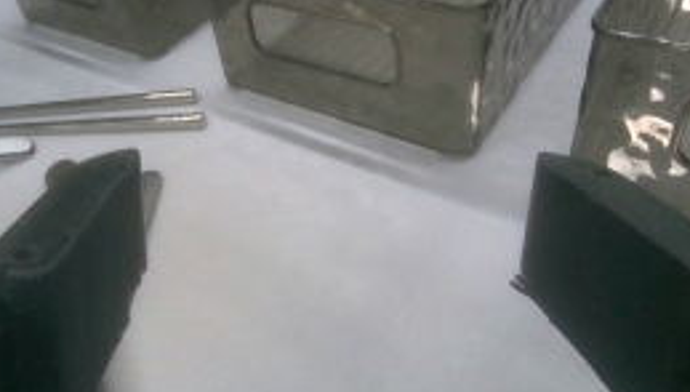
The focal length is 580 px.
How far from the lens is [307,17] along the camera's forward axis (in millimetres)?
264

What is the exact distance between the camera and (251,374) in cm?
20.4

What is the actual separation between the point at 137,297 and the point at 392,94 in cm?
14.1

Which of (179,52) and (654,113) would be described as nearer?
(654,113)

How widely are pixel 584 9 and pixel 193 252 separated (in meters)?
0.276

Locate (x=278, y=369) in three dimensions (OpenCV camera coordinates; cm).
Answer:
(-2.4, 6.0, 20.5)

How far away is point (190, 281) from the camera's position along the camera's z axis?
0.763ft

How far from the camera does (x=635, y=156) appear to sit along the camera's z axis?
223mm

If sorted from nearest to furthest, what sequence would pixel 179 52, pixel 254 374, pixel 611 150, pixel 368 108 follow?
pixel 254 374 < pixel 611 150 < pixel 368 108 < pixel 179 52

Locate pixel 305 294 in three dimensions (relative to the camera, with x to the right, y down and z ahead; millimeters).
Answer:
(-16, 37, 226)

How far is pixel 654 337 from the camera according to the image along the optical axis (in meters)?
0.076

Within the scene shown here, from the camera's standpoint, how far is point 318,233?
0.247m

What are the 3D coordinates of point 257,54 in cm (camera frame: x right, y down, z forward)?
(-4.7, -7.5, 29.9)

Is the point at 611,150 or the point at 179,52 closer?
the point at 611,150

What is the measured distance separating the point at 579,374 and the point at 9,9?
468 mm

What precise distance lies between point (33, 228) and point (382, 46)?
0.698ft

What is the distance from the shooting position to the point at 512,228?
0.797ft

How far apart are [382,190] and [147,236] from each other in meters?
0.107

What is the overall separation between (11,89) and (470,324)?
0.312m

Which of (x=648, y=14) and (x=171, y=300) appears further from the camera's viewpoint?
(x=648, y=14)

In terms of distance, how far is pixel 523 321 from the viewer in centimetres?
21.3

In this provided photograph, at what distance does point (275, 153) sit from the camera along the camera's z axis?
11.22 inches

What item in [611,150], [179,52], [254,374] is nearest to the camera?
[254,374]
